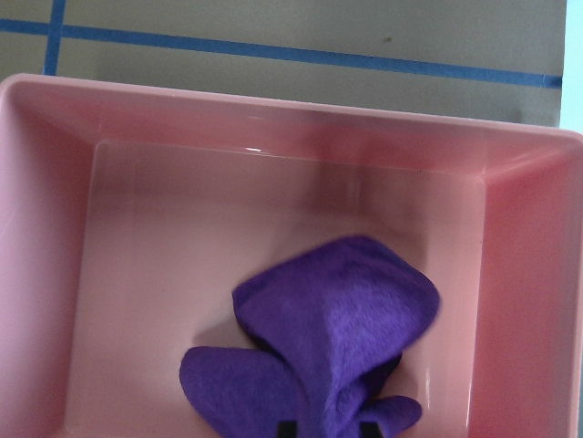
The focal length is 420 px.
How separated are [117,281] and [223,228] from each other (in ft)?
0.29

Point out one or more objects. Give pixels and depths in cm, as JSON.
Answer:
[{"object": "crumpled purple cloth", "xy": [337, 338], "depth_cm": 23.3}, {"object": "pink bin", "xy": [54, 274], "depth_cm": 28.3}]

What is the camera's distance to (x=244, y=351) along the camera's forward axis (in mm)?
282

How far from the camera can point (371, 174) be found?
1.067 ft

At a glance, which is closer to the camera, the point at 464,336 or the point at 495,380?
the point at 495,380

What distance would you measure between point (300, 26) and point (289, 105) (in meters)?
0.14

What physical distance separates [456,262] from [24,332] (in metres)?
0.30

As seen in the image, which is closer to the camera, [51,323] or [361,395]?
[361,395]

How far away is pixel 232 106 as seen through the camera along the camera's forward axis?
229 mm

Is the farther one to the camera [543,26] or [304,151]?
[543,26]

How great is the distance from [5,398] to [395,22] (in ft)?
1.22

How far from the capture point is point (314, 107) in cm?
22.4

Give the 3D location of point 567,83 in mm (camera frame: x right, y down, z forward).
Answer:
(218, -107, 333)

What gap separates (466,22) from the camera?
335 millimetres

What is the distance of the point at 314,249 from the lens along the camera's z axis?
31.3cm

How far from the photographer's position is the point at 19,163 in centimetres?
23.7

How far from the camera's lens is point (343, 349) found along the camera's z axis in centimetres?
23.2

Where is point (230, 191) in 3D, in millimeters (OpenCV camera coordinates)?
(-48, -20, 322)
